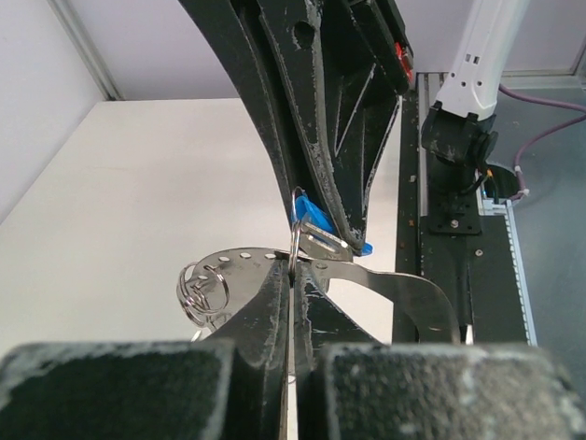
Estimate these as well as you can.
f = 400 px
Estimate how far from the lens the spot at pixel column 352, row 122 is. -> 171 mm
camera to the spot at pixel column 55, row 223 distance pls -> 712 mm
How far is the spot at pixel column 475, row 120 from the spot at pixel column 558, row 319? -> 257 mm
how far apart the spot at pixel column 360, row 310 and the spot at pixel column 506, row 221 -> 248 mm
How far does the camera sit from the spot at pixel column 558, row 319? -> 471 mm
